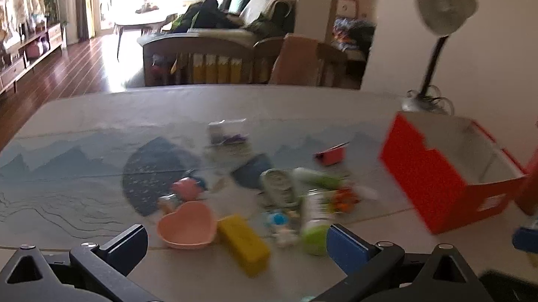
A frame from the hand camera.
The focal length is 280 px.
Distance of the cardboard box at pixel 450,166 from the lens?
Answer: 322 mm
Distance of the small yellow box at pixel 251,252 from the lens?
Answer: 292 mm
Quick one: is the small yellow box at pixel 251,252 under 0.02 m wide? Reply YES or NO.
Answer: NO
